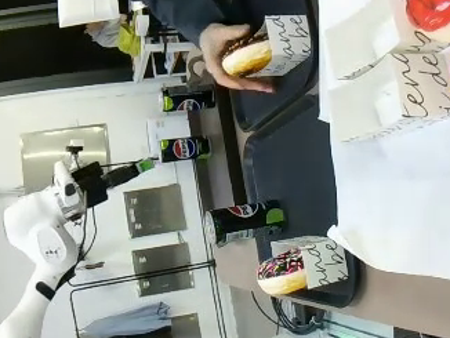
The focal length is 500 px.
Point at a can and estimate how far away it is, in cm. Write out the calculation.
Location: (240, 222)
Edges: (206, 230), (284, 212)
Size in the image = sqrt((284 - 206)**2 + (230 - 212)**2) = 80 px
Actual size ~ 12.2 cm
Depth = focal length * actual size / size in the image = 500 * 12.2 / 80 = 76.2 cm
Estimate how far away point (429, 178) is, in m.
0.400
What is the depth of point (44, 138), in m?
2.984
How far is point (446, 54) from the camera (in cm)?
34.3
